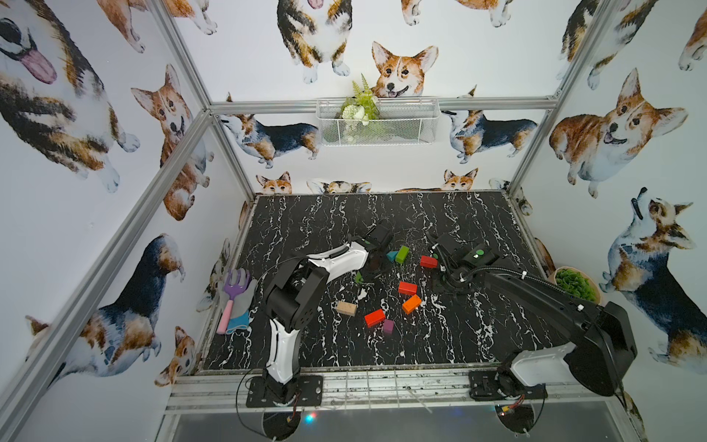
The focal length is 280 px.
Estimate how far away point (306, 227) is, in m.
1.128
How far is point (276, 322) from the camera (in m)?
0.548
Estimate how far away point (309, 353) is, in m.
0.821
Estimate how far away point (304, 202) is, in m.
1.227
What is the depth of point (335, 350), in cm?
82.4
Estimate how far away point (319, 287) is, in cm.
51.4
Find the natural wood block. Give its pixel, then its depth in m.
(348, 308), 0.877 m
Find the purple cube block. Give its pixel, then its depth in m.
(389, 325), 0.862 m
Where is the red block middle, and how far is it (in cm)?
(405, 288), 92.3 cm
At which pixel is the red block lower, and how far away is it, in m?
(373, 319), 0.856 m
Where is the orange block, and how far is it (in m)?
(412, 304), 0.888 m
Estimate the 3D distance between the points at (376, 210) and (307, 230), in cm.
30.4
